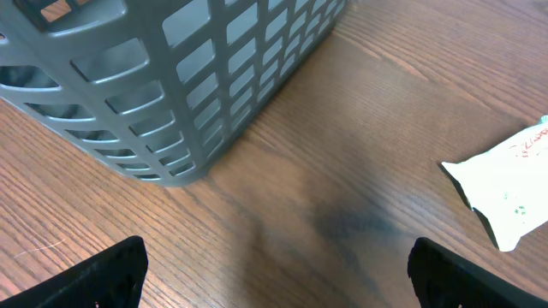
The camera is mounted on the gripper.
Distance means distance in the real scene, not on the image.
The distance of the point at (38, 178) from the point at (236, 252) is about 8 inches.
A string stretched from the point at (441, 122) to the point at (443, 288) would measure 10 inches.
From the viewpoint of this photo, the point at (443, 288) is 3 inches away.
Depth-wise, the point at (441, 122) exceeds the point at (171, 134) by 5 inches.
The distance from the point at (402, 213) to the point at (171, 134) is 8 inches.
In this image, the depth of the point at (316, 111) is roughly 12 inches.
